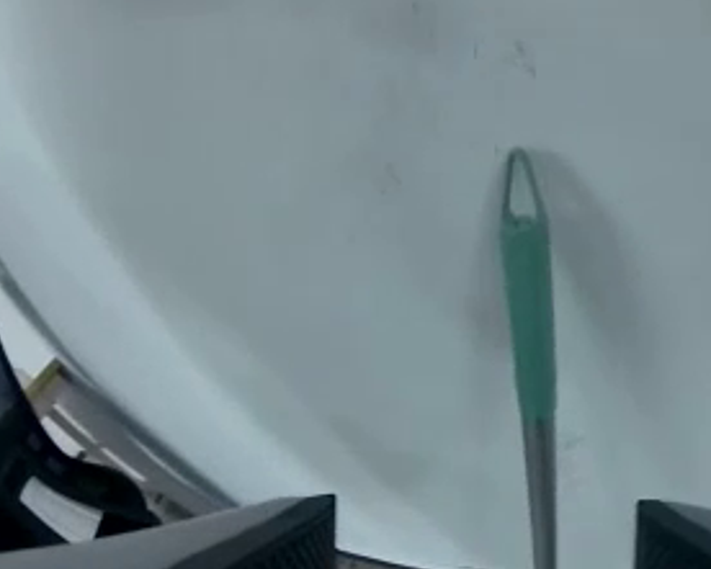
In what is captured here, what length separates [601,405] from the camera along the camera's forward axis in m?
0.169

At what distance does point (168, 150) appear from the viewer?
0.244 metres

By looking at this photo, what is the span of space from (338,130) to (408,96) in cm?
3.7

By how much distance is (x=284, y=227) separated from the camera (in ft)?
0.733

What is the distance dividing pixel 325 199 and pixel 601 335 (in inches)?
5.76

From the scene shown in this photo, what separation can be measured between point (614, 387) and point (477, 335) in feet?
0.252

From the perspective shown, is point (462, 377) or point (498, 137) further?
point (462, 377)

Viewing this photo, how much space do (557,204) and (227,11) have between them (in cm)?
16.4

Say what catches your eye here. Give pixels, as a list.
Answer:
- broom (529,335)

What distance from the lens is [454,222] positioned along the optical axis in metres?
0.162

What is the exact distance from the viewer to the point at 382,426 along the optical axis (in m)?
0.296

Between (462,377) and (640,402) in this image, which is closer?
(640,402)

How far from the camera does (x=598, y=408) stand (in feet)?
0.562

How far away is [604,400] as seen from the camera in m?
0.167

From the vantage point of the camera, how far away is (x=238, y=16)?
160 millimetres

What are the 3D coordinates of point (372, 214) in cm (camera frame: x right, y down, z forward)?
(0.7, -3.2, 18.4)

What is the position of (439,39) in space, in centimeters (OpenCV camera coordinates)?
(2.4, -8.4, 12.1)

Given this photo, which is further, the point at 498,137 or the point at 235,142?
the point at 235,142
